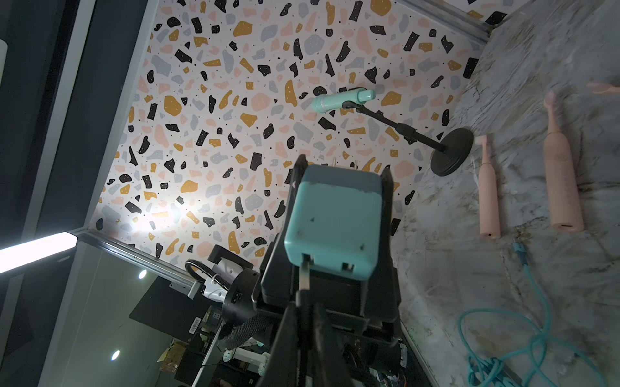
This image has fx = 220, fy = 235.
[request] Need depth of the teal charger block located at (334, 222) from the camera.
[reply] approximately 9 centimetres
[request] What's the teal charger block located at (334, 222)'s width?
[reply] approximately 4 centimetres
